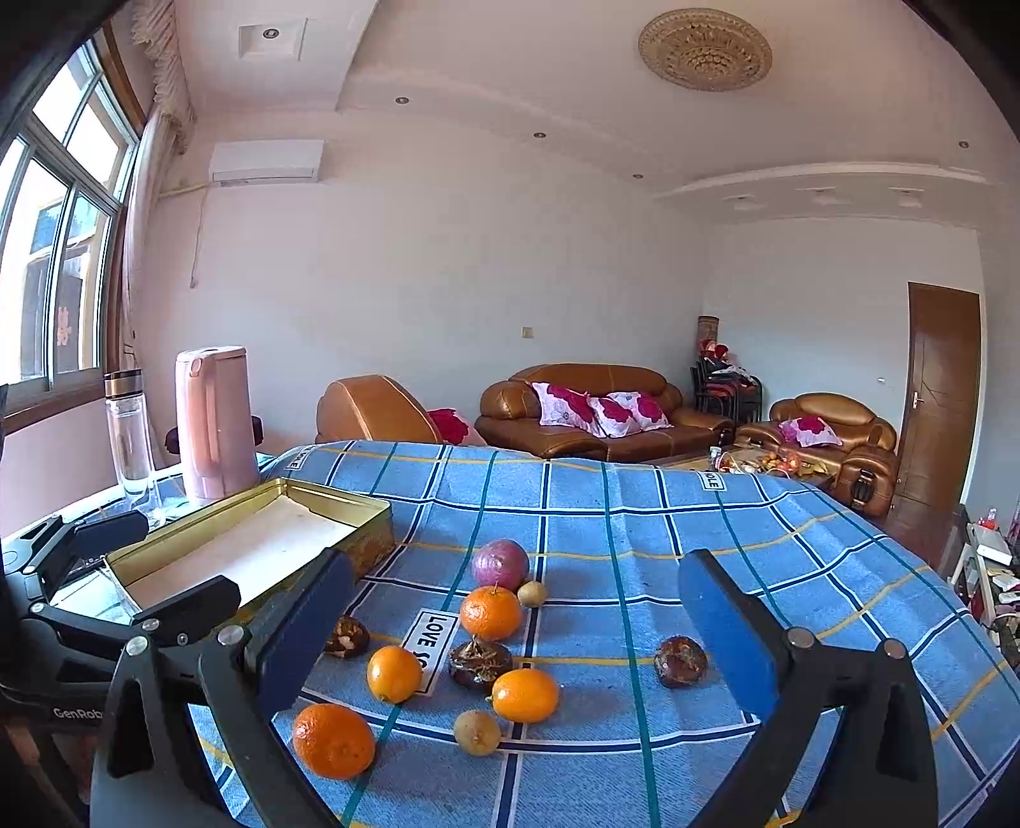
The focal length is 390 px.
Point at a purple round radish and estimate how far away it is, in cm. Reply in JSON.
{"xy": [501, 562], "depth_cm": 32.0}
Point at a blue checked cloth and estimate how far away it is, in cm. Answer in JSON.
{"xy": [639, 751], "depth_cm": 16.6}
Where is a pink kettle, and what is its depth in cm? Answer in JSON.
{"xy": [214, 406], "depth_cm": 42.5}
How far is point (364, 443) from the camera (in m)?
0.58
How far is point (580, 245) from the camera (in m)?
3.14
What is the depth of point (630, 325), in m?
3.60
